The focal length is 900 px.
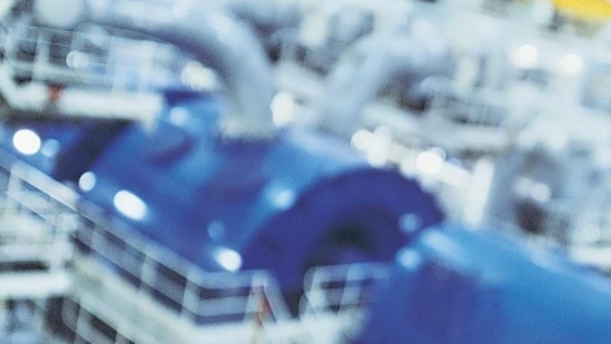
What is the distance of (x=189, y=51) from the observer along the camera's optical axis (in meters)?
7.98

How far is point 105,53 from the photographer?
26.3 feet

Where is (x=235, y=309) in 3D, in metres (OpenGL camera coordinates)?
(-0.52, -1.05, -7.17)

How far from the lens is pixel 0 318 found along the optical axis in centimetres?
741

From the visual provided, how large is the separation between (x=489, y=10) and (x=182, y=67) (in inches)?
517

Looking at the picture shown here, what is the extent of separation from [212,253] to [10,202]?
1.69 m

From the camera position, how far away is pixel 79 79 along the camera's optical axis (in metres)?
7.65

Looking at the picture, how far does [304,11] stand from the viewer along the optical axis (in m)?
12.6

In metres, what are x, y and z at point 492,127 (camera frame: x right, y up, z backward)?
(2.54, 0.60, -11.99)

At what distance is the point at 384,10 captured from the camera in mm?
13184

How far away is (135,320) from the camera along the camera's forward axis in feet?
24.4

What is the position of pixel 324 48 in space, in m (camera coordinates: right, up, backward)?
(0.29, 1.79, -13.08)

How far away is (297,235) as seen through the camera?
7741 millimetres

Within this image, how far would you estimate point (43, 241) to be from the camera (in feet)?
24.7

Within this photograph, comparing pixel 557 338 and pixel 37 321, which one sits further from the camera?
pixel 37 321

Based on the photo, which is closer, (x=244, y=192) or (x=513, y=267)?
(x=513, y=267)

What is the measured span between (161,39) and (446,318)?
3335mm

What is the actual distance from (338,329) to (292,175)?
1350 mm

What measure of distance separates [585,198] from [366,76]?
3.04 meters

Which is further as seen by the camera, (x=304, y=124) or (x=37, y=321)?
(x=304, y=124)

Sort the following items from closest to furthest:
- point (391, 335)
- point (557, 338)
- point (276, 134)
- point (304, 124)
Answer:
point (557, 338), point (391, 335), point (276, 134), point (304, 124)

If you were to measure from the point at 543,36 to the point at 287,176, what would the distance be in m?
10.2

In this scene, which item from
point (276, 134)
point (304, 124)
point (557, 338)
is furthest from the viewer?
point (304, 124)
